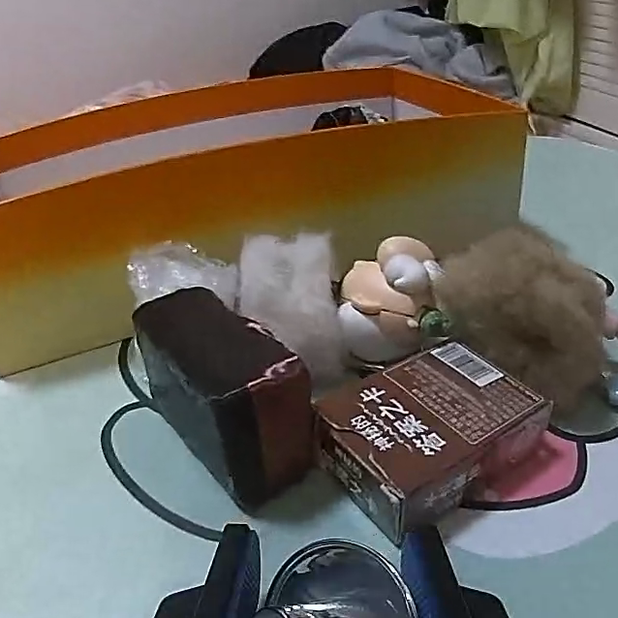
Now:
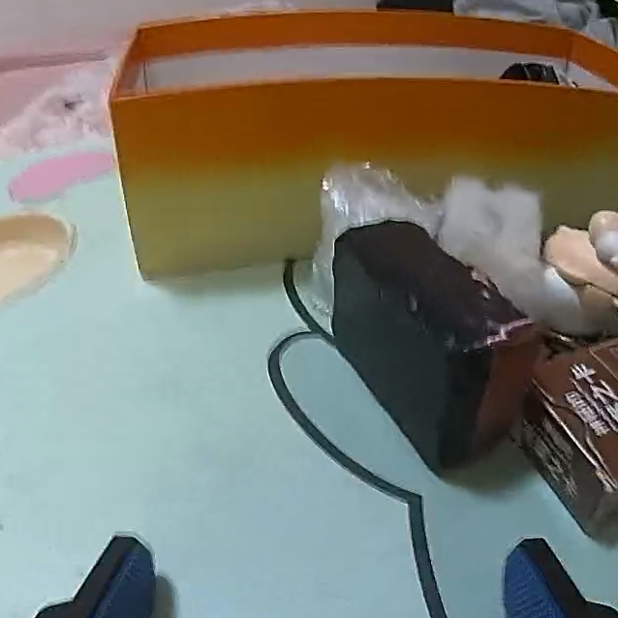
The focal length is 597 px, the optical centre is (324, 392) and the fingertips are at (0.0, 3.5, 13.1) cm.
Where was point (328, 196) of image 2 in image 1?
[135, 276]
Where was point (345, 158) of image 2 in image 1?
[156, 238]
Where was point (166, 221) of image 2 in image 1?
[9, 323]
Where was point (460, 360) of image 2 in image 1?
[222, 408]
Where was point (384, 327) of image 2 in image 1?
[175, 388]
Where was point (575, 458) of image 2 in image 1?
[365, 477]
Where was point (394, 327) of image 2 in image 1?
[180, 387]
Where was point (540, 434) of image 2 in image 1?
[336, 459]
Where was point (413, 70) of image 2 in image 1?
[221, 141]
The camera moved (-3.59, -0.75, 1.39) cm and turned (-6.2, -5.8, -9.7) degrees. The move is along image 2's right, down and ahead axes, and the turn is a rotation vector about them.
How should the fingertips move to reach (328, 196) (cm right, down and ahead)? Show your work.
Same point in image 1: (135, 276)
Lens distortion: too large to triangulate
Depth ≈ 17.3 cm
Right of the camera ≈ 0.1 cm
Down from the camera ≈ -5.9 cm
From the fingertips = (right, down, depth) − fingertips = (0.1, -5.9, 17.3) − (0.0, 3.5, 13.1) = (0.1, -9.4, 4.2) cm
Is that point where the fingertips would close? no
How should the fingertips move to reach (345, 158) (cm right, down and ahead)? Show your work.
Same point in image 1: (156, 238)
Lens distortion: too large to triangulate
Depth ≈ 18.3 cm
Right of the camera ≈ 0.7 cm
Down from the camera ≈ -7.6 cm
From the fingertips = (right, down, depth) − fingertips = (0.7, -7.6, 18.3) − (0.0, 3.5, 13.1) = (0.7, -11.1, 5.2) cm
Is that point where the fingertips would close? no
